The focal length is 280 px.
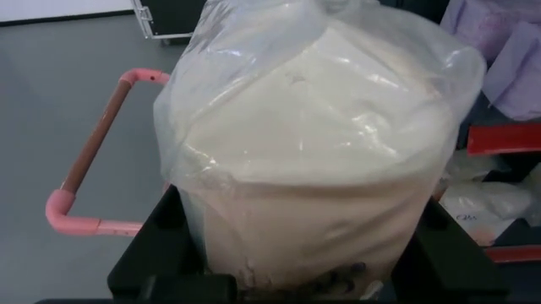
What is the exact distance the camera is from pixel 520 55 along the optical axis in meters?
0.351

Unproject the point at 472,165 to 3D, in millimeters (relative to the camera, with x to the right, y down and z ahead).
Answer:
(484, 20, 650)

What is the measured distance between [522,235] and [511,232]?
0.080 ft

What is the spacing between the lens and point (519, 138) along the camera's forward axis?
0.376 metres

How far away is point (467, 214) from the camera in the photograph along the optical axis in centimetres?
58.8

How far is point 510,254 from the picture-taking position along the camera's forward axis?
0.682m

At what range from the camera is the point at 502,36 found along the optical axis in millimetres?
409

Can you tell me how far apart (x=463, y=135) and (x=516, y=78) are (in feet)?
0.304

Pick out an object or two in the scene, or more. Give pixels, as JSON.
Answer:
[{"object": "roll pack", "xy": [313, 144]}]

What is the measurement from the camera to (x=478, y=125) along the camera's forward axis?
379 mm

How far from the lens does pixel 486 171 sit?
0.646 meters

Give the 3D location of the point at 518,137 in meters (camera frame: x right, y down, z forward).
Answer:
(0.342, -0.027, 0.375)

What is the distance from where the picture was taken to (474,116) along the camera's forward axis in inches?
15.36
